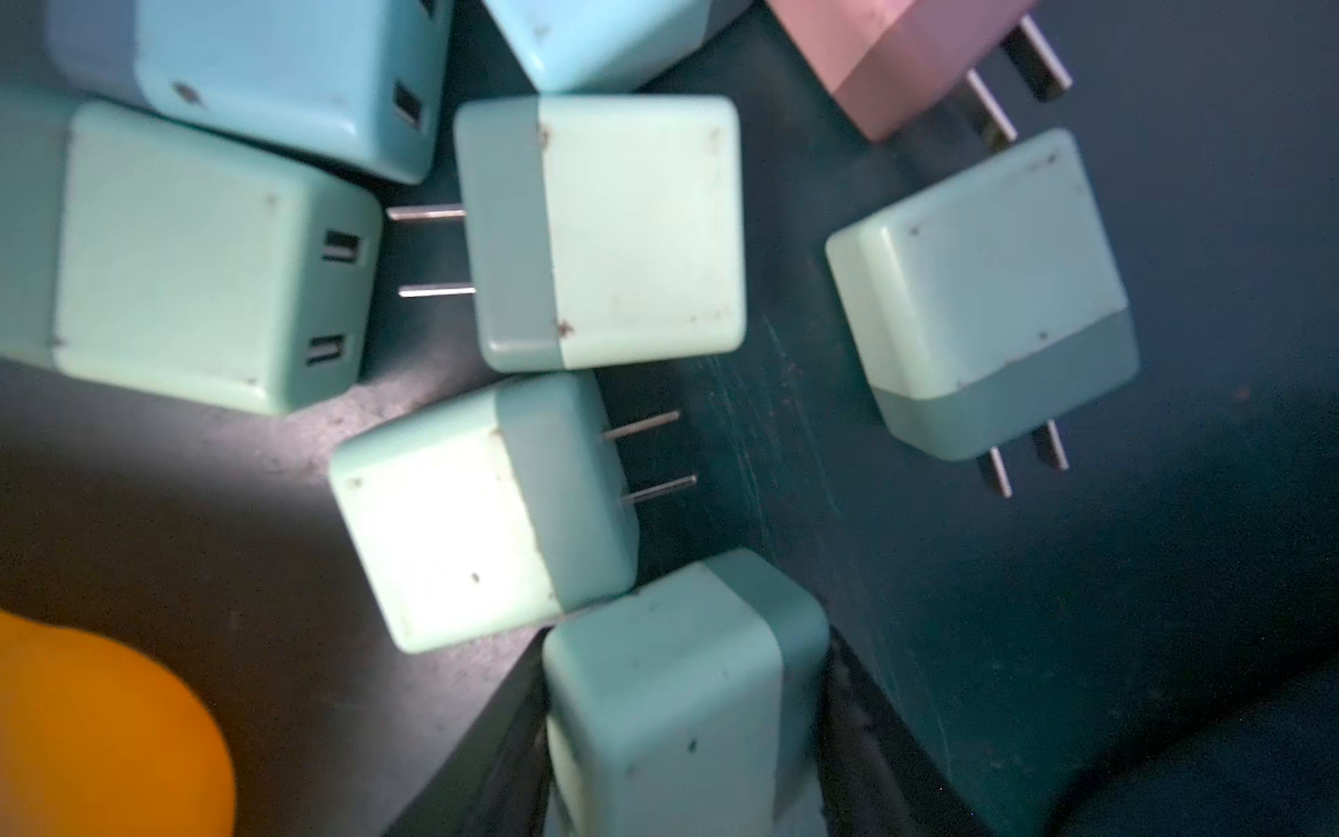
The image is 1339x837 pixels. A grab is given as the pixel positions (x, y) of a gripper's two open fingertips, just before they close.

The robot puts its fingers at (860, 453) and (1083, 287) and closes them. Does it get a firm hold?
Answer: Yes

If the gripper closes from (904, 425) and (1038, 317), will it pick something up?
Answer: No

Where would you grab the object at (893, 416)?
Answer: [[775, 324], [1055, 118]]

